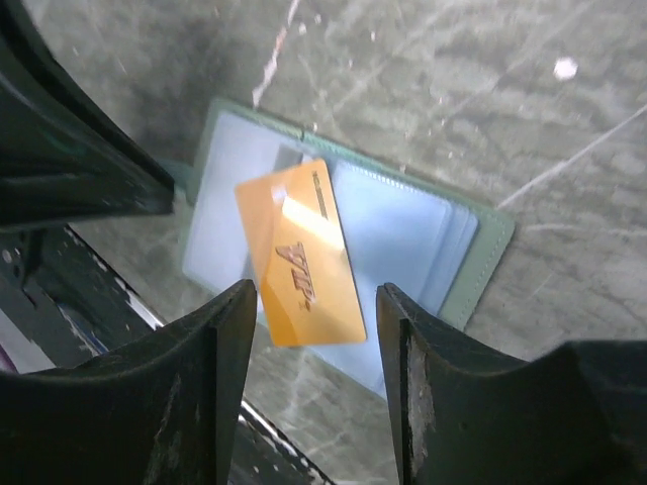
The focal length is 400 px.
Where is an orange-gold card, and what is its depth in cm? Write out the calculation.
Location: (286, 207)
Opposite edges: (279, 172), (319, 344)
Span in the image = √((319 − 279)² + (344 − 172)²) = 177 px
True span ≈ 8.6 cm
Depth = focal length × true span ÷ span in the image = 400 × 8.6 ÷ 177 = 19.4 cm
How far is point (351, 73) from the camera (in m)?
0.176
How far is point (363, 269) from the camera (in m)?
0.180
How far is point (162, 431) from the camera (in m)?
0.061
